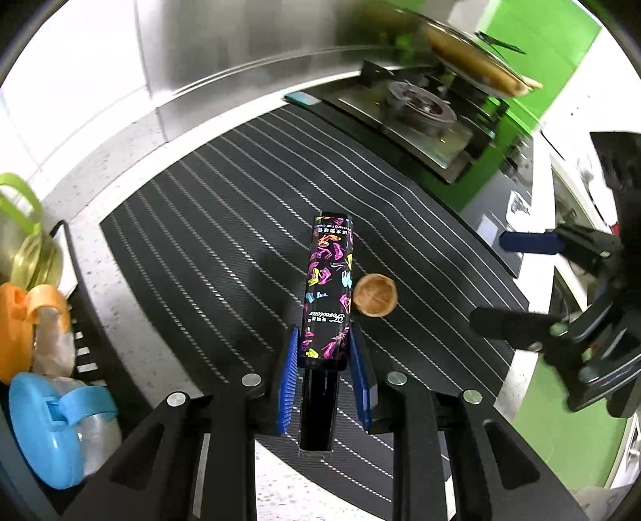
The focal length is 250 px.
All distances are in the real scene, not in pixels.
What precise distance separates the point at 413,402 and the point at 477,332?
70mm

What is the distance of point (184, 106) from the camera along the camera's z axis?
0.755 feet

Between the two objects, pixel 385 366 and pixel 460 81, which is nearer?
pixel 385 366

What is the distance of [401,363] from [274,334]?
105 millimetres

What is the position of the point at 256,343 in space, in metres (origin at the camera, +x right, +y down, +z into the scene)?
(-0.047, 0.061, 0.171)

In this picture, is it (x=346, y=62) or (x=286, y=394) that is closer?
(x=286, y=394)

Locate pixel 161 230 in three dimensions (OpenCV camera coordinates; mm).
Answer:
(-151, -29, 199)

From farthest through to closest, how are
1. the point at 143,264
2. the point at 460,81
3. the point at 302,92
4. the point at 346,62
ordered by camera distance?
1. the point at 460,81
2. the point at 346,62
3. the point at 302,92
4. the point at 143,264

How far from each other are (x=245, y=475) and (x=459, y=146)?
43.7cm

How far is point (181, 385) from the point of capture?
149 millimetres

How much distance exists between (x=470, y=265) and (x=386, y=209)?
0.113 metres

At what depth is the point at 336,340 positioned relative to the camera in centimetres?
10.6

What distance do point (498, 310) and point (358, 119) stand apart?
303mm

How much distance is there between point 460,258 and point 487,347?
101mm

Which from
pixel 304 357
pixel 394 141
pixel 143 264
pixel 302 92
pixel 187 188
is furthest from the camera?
pixel 302 92

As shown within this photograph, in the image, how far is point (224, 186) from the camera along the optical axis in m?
0.230

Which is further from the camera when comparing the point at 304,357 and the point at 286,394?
the point at 304,357

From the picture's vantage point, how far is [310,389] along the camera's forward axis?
0.336 ft

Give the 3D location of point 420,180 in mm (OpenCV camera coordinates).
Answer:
(122, -98, 274)

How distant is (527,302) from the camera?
9.19 inches

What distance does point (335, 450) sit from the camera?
0.477ft

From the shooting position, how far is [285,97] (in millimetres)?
312

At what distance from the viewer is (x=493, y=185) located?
0.305 m
